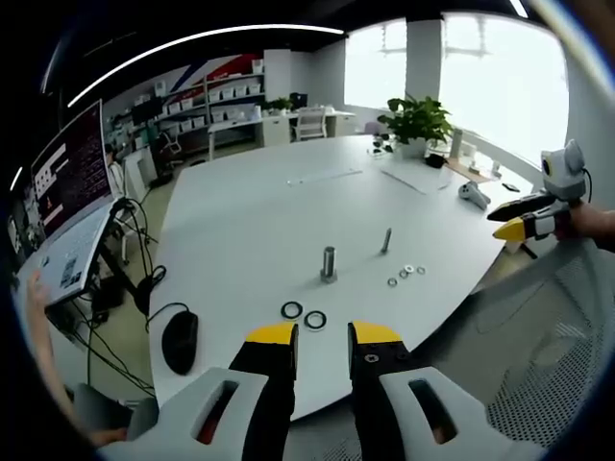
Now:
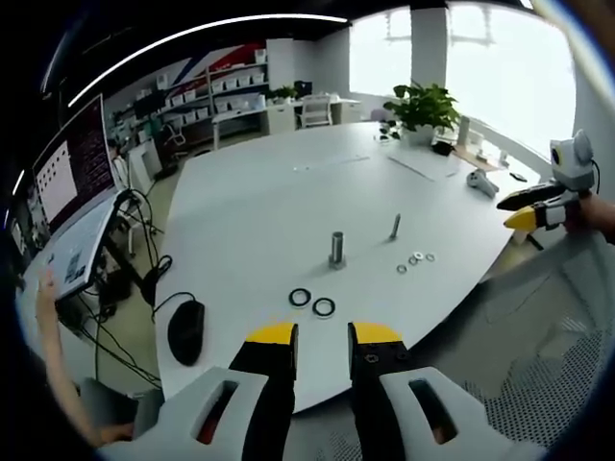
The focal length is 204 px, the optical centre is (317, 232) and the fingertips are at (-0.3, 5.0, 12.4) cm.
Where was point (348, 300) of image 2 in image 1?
[340, 313]
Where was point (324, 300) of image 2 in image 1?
[316, 313]
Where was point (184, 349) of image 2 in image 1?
[178, 358]
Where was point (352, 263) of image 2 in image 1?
[343, 277]
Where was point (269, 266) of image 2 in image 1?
[262, 278]
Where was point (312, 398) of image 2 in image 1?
[310, 404]
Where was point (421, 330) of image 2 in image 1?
[415, 341]
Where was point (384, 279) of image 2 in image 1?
[376, 293]
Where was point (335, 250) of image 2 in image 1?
[327, 264]
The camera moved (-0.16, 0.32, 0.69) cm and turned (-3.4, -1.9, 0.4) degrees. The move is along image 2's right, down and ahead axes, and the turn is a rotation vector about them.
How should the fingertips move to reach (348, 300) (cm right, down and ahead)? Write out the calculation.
Match in image 1: (340, 313)
Lens distortion: small
Corrected for the turn = (340, 313) rotated by (3.4, 1.9, -0.4) degrees = (347, 299)
Disparity in x = 347 - 348 = -1 px, too small to triangulate
Estimated depth ≈ 30.9 cm
Right of the camera ≈ 4.8 cm
Down from the camera ≈ 10.8 cm
Offset = (right, down, depth) - fingertips = (4.8, 10.8, 30.9) - (-0.3, 5.0, 12.4) = (5.1, 5.8, 18.5) cm
Would the fingertips close on that exact spot? no
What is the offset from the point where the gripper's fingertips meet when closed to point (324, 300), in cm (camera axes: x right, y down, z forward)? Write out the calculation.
Match in image 1: (316, 313)
Lens distortion: small
Corrected for the turn = (316, 313) rotated by (3.4, 1.9, -0.4) degrees = (323, 299)
Disparity in x = 323 - 324 = -1 px, too small to triangulate
Estimated depth ≈ 31.0 cm
Right of the camera ≈ 1.1 cm
Down from the camera ≈ 10.8 cm
Offset = (right, down, depth) - fingertips = (1.1, 10.8, 31.0) - (-0.3, 5.0, 12.4) = (1.4, 5.8, 18.6) cm
Would the fingertips close on that exact spot? no
